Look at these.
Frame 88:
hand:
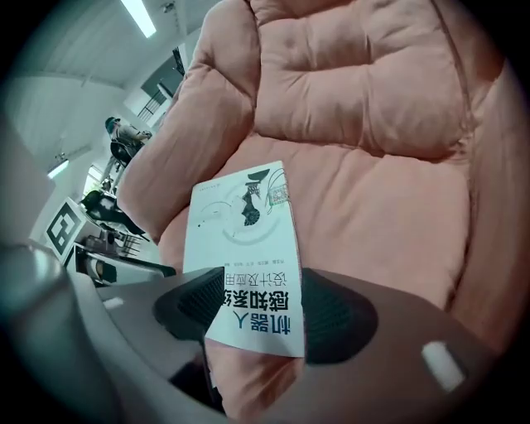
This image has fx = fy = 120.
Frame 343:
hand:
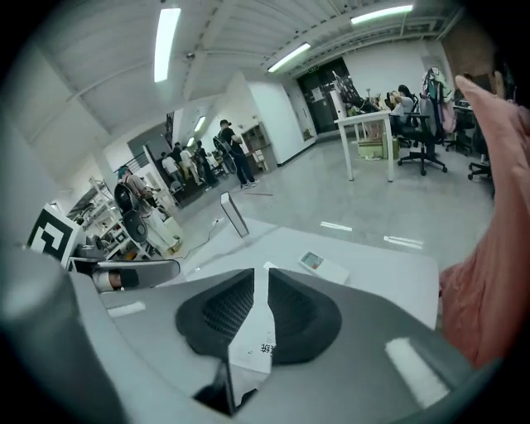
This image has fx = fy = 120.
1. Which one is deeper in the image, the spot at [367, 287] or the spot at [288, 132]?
spot at [288, 132]
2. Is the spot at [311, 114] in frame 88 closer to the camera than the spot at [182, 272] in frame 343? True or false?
true
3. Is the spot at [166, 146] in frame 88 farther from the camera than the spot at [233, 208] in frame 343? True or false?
false
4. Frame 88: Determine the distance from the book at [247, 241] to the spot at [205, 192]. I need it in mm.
130
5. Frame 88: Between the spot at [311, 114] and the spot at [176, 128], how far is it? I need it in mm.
248
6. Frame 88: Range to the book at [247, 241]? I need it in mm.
157
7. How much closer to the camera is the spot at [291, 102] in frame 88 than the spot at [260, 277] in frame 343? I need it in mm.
230
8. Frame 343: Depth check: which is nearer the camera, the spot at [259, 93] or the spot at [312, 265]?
spot at [312, 265]
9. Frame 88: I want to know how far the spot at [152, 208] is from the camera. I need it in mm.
216
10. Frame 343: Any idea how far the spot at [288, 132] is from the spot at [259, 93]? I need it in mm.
1347
